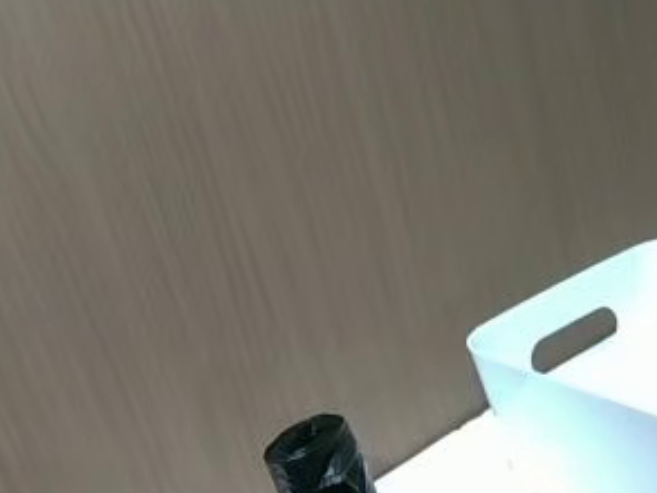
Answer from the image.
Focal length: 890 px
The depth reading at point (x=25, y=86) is 0.502 m.
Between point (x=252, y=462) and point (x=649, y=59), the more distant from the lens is point (x=649, y=59).
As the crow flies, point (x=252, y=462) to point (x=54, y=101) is 0.281 m.
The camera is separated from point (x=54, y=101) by 0.513 m.
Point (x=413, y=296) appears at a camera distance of 0.680 m.
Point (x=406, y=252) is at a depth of 0.672 m.
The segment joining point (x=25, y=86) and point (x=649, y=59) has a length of 0.538 m.
